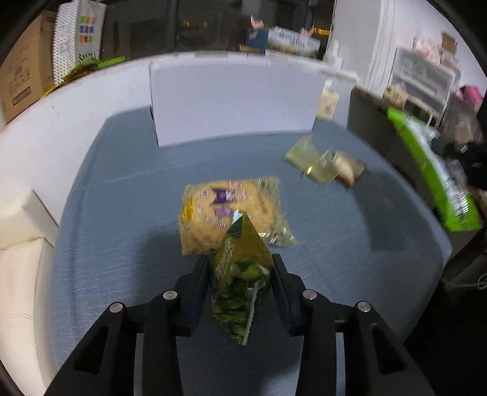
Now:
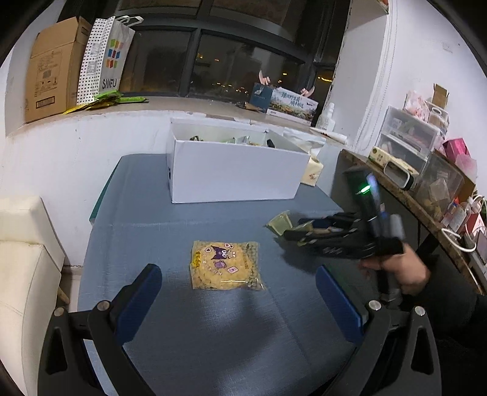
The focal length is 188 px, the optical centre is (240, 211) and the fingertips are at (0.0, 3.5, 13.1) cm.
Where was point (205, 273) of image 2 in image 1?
[202, 227]
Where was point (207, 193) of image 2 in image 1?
[201, 128]
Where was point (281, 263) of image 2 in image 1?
[314, 204]
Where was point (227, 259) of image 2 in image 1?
[233, 202]
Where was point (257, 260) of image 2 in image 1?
[279, 201]
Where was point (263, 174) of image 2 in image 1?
[271, 96]
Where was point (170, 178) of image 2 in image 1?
[154, 120]
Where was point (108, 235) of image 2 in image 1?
[80, 201]
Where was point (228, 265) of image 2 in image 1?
[236, 211]
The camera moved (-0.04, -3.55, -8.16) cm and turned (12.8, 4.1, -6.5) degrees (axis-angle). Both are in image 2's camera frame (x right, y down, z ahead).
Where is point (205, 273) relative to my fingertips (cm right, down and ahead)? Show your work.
In image 1: (202, 227)
Lens distortion: small
Corrected for the turn = (202, 227) rotated by (-12.8, -4.1, 6.5) degrees = (182, 266)
Parallax in x = 182 − 205 = -23 px
Pixels from centre = 182 − 240 = -58 px
Depth = (focal length × move right − pixels from centre × move ahead) / parallax = (188 × (-0.04) − (-58) × (-8.16)) / (-23) = (-7.52 − 473.28) / (-23) = -480.8 / (-23) = 20.9 cm
Right of the camera ≈ -4.0 cm
Down from the camera ≈ 7.3 cm
Offset = (right, down, depth) − fingertips = (-4.0, 7.3, 20.9) − (0.0, 3.5, 13.1) = (-4.0, 3.8, 7.8) cm
Between the fingers? no
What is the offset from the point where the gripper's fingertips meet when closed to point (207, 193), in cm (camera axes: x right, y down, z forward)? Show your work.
In image 1: (201, 128)
Lens distortion: too large to triangulate
Depth by eye ≈ 34.2 cm
Right of the camera = (x − centre x) × depth / focal length = (207 − 240) × 34.2 / 188 = -6.0 cm
Down from the camera = (y − centre y) × depth / focal length = (193 − 211) × 34.2 / 188 = -3.3 cm
Offset = (right, down, depth) − fingertips = (-6.0, -3.3, 34.2) − (0.0, 3.5, 13.1) = (-6.0, -6.8, 21.1) cm
Between the fingers? no
